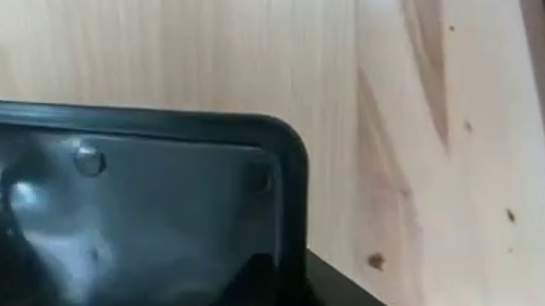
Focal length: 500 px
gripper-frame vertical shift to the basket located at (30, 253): 0.03 m down.
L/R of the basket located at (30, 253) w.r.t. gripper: Left.
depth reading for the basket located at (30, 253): 0.18 m.
